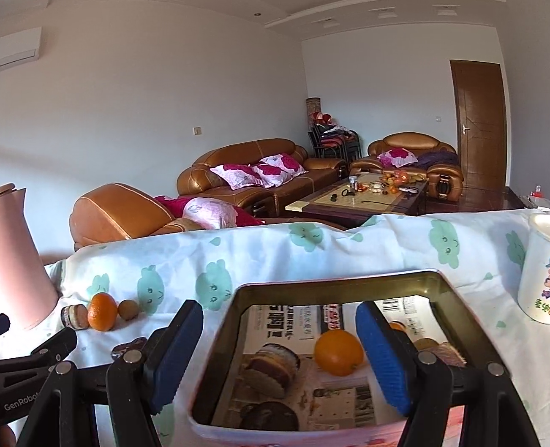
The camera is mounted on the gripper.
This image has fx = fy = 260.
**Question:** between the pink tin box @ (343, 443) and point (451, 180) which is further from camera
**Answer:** point (451, 180)

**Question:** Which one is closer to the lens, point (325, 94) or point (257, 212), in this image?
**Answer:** point (257, 212)

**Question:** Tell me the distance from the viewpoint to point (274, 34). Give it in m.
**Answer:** 3.49

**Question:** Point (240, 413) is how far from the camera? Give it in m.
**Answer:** 0.15

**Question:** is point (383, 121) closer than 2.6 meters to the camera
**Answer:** no

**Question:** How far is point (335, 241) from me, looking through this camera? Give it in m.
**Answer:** 0.29

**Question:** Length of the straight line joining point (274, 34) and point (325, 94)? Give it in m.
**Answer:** 1.42

